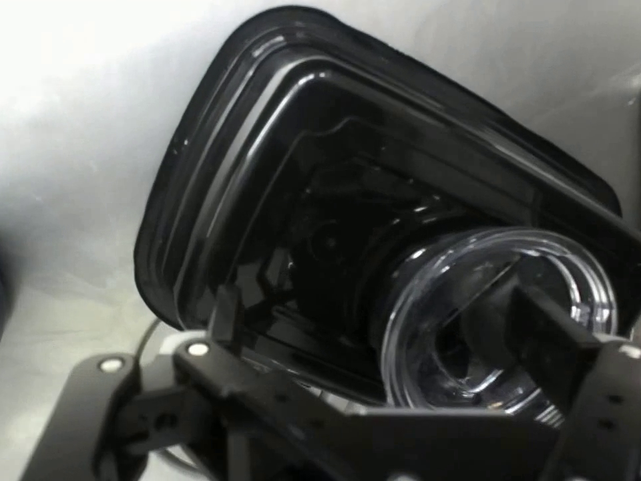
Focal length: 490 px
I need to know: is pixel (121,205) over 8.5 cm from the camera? yes
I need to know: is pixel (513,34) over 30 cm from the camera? no
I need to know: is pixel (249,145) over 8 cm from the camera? yes
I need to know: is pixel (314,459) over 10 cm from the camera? no
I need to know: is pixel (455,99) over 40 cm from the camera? no
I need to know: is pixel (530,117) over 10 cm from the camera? yes
